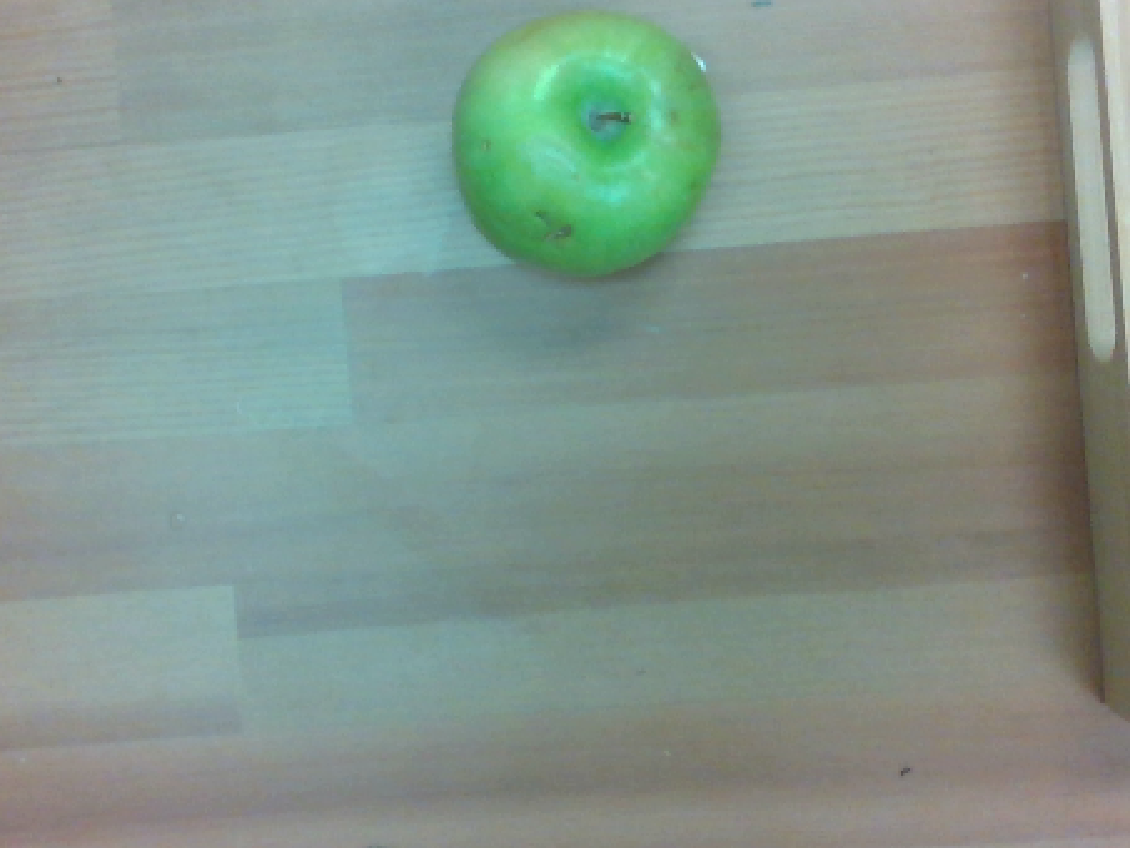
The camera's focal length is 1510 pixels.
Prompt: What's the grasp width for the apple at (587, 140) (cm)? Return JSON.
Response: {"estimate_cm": 6.8}

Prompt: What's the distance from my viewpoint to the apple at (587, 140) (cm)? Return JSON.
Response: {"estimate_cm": 37.7}

